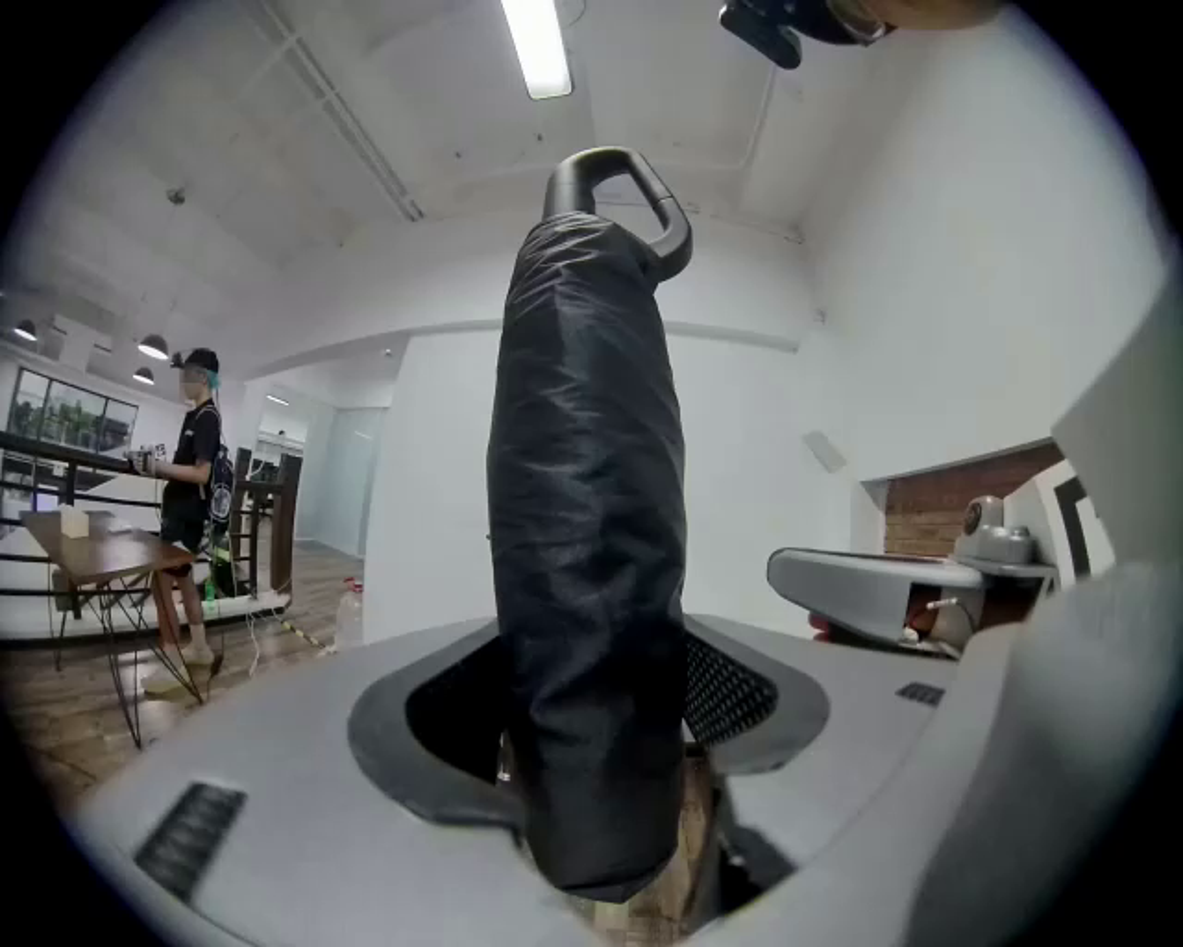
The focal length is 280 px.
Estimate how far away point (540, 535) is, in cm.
7.7
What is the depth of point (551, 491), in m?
0.077
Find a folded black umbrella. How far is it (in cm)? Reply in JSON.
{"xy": [581, 553], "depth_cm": 7.4}
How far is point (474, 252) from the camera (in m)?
1.745
